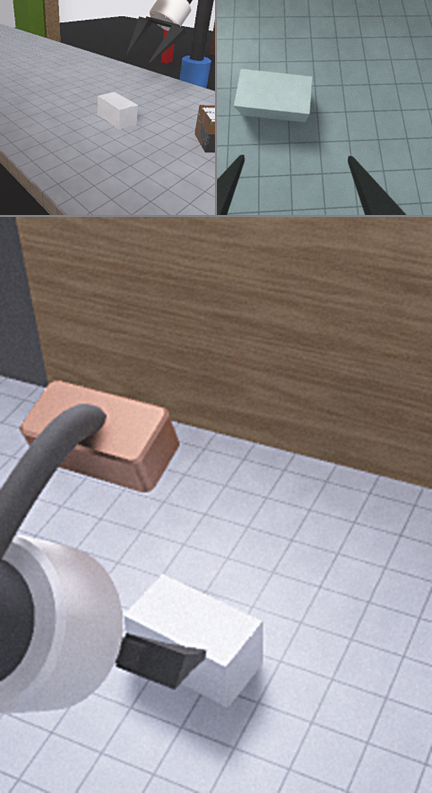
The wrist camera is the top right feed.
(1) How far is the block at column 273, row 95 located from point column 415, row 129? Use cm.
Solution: 18
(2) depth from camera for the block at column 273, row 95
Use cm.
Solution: 19
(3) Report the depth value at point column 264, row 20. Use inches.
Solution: 10
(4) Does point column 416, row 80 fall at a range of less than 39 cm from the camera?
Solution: yes
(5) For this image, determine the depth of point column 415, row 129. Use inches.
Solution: 10
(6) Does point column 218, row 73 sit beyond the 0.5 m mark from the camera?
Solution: no
